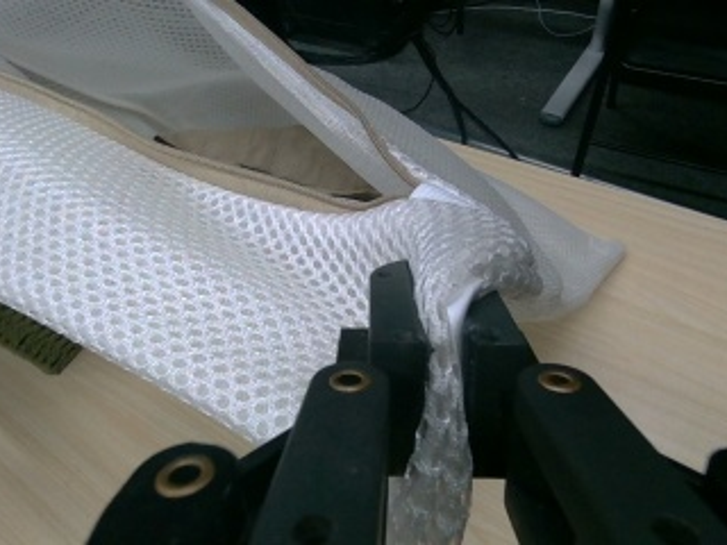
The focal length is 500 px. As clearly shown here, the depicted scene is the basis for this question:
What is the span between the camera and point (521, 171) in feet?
1.664

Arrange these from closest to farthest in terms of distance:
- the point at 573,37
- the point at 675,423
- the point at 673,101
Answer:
the point at 675,423
the point at 673,101
the point at 573,37

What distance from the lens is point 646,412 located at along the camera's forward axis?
356 mm

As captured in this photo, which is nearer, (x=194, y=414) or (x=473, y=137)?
(x=194, y=414)

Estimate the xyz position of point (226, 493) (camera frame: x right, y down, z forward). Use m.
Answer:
(-0.015, 0.025, 0.056)

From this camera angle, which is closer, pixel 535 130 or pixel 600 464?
pixel 600 464

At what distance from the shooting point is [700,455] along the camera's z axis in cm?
33.3

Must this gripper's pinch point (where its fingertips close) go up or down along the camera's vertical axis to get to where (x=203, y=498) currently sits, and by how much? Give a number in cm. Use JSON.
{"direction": "down", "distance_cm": 1.9}

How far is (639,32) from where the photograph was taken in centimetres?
96.3

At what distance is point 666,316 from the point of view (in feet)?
1.295

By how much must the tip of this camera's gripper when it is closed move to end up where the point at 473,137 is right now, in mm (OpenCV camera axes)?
(319, -413, 1359)

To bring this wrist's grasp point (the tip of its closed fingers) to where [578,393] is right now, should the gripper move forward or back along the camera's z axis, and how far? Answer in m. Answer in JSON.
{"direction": "back", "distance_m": 0.045}

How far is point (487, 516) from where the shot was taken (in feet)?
1.102

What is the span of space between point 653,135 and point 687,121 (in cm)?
11.1

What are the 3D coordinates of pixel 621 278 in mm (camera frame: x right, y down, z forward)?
(225, 5, 421)

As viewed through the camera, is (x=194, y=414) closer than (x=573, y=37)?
Yes

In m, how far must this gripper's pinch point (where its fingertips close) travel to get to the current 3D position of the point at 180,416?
0.365

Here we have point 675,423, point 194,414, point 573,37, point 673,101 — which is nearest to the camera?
point 675,423

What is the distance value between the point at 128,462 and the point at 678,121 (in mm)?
1542

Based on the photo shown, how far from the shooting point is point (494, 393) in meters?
0.077

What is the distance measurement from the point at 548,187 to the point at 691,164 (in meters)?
1.026

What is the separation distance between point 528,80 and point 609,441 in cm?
172.5

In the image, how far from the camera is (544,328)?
40.6cm

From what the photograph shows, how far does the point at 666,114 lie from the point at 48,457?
1.593 meters

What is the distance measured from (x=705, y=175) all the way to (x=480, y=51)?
85.6cm

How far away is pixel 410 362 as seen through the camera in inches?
3.11

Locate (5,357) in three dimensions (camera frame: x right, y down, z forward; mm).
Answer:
(-342, 82, 484)
